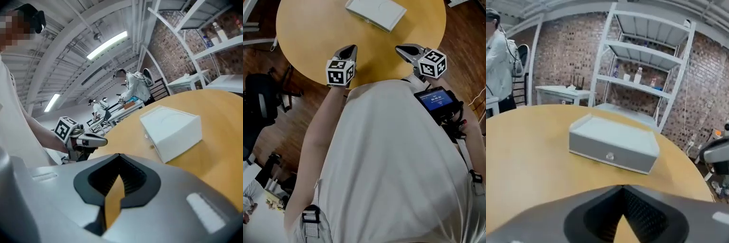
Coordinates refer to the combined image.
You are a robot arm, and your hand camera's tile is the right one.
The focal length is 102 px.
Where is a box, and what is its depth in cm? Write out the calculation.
Position in the image: (613, 143)
Edges: (569, 131), (658, 155)
Size in the image = sqrt((658 - 569)**2 + (155 - 131)**2) = 92 px
True size ~ 24.7 cm
Distance from the camera = focal length * true size / size in the image = 102 * 24.7 / 92 = 27.4 cm
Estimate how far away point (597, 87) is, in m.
1.914
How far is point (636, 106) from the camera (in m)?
1.828
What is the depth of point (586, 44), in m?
1.760
